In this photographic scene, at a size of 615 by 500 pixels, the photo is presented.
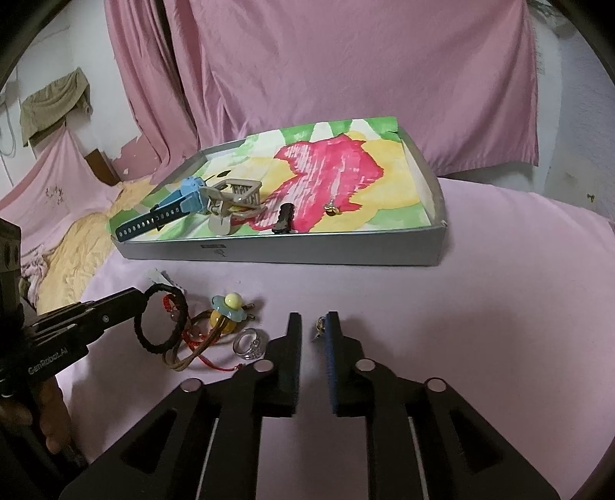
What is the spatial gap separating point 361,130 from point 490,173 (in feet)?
3.213

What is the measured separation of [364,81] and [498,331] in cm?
91.3

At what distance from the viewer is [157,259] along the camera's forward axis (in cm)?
21.3

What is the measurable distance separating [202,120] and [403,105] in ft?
2.868

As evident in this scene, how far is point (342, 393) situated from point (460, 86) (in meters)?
1.011

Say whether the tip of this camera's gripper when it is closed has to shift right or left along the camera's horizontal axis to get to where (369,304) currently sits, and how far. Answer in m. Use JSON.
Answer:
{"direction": "right", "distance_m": 0.036}

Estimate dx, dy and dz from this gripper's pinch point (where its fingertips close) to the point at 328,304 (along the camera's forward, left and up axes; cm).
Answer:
(1.9, -1.1, 0.8)

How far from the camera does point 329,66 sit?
26.11 inches

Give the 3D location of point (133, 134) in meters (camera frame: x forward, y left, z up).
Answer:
(1.294, 1.404, 0.999)

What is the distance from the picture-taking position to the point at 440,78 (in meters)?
0.577

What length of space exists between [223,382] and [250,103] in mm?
1000

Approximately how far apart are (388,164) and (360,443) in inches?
10.67

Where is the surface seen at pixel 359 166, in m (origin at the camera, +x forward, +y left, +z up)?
(0.264, -0.060, 0.111)

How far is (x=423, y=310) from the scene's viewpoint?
0.132m

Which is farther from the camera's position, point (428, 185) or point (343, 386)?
point (428, 185)

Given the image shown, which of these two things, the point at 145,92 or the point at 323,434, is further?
the point at 145,92

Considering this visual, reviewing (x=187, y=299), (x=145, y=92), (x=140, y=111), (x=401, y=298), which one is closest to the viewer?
(x=401, y=298)

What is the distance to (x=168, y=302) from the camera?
0.491 ft

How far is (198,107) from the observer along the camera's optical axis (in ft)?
2.734

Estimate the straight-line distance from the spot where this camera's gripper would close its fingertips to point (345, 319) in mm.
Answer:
23

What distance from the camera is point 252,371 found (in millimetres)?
75

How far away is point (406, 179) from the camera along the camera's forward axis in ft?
0.737

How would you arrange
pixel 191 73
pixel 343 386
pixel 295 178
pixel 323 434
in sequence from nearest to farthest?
1. pixel 343 386
2. pixel 323 434
3. pixel 295 178
4. pixel 191 73

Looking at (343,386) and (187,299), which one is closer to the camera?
(343,386)

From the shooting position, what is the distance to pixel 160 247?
0.187 metres

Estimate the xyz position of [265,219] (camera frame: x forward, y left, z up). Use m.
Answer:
(0.221, 0.042, 0.039)

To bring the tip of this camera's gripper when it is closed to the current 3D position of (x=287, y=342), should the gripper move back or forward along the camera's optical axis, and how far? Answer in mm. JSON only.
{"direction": "back", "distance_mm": 36}
